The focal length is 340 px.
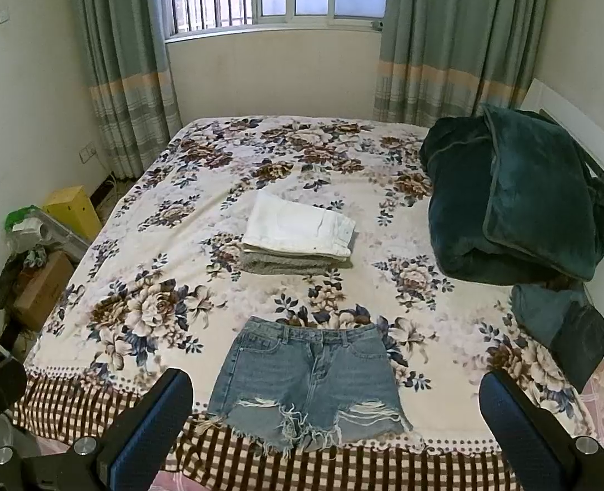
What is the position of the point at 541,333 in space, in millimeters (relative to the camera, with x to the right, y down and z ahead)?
(688, 244, 785)

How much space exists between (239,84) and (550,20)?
6.092 feet

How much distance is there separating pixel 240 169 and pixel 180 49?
1.099m

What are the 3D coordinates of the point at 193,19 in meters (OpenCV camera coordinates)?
(-0.767, -1.534, 1.866)

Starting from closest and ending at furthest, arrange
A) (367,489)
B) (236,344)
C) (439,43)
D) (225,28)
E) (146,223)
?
(367,489) < (236,344) < (146,223) < (439,43) < (225,28)

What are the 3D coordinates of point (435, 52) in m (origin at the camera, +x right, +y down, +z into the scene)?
(0.689, -1.062, 1.536)

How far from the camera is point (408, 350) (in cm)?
80.1

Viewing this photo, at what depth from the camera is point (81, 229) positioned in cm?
174.1

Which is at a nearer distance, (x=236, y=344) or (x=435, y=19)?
(x=236, y=344)

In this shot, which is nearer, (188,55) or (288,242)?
(288,242)

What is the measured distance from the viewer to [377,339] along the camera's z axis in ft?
2.720

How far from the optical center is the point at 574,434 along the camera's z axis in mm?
562

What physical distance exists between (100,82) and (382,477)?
250.9 cm

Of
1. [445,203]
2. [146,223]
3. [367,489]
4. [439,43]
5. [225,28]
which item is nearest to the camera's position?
[367,489]

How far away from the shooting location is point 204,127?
181.1 cm

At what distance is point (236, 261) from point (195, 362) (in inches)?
13.72

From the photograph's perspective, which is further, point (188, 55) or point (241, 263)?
point (188, 55)

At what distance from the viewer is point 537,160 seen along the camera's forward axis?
84.9 centimetres

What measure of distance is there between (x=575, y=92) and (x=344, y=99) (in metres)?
1.289

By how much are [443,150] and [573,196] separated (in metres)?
0.497

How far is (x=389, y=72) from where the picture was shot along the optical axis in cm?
167.9

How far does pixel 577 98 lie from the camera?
1055 mm

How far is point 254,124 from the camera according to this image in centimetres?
176.2
